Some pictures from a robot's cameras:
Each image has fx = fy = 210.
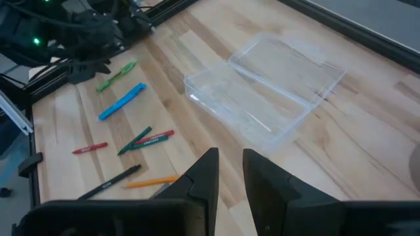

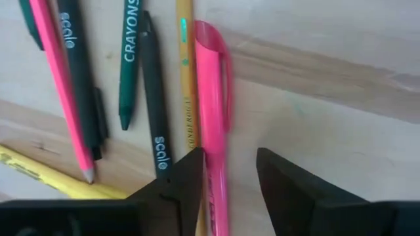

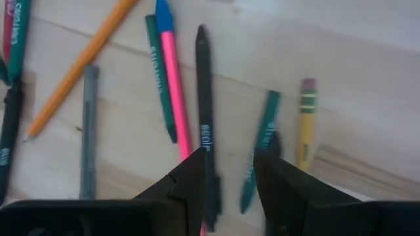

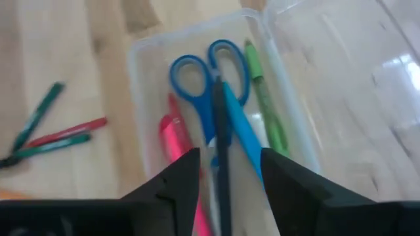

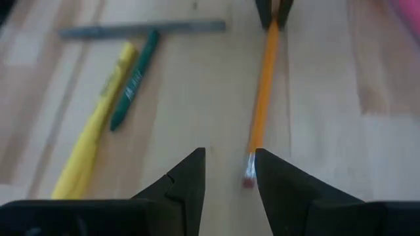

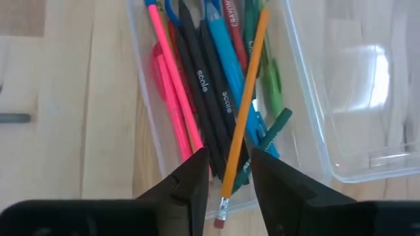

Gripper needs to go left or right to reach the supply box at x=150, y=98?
Left
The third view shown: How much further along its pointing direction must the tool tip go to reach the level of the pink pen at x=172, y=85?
1.9 inches
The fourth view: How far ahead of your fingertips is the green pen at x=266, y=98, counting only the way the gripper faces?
3.9 inches
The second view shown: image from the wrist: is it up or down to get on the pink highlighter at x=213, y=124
Up
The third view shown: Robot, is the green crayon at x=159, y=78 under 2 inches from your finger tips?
Nope
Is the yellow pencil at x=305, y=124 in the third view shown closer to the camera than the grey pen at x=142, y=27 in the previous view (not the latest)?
Yep
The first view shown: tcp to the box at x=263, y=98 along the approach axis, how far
12.5 inches
